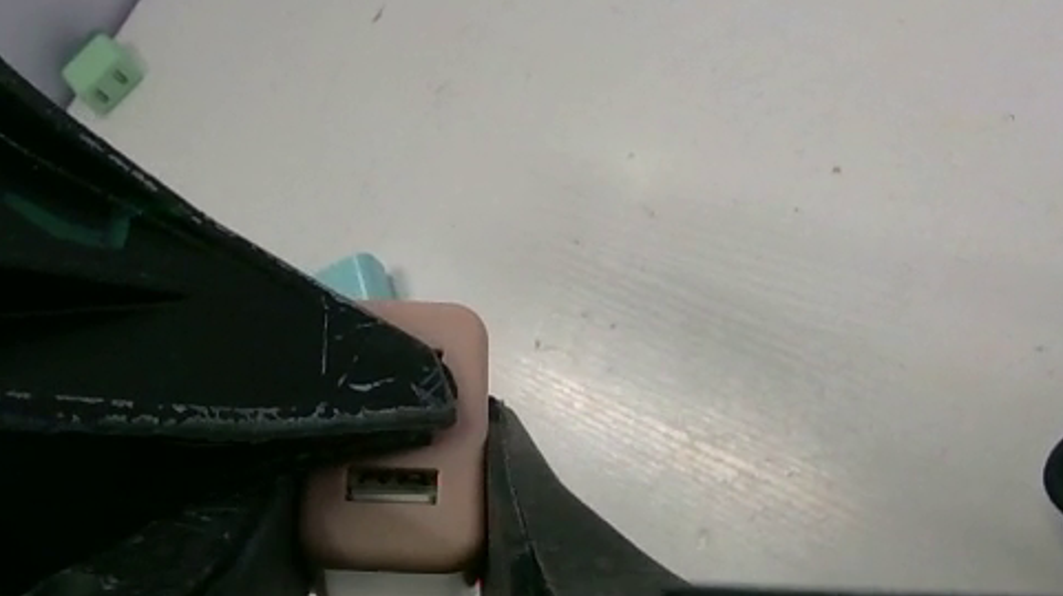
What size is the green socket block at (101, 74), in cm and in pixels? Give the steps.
Physical span ≈ 4.6 cm
Edge pixels: (79, 97), (128, 48)
Apparent span = √((128 − 79)² + (97 − 48)²) = 69 px
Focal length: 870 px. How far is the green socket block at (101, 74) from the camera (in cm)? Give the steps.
Depth = focal length × physical span ÷ apparent span = 870 × 4.6 ÷ 69 = 58.0 cm
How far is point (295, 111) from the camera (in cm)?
51.2
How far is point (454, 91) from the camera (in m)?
0.46
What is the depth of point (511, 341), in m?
0.39
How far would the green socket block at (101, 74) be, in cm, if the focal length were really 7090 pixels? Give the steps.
Depth = focal length × physical span ÷ apparent span = 7090 × 4.6 ÷ 69 = 472.7 cm
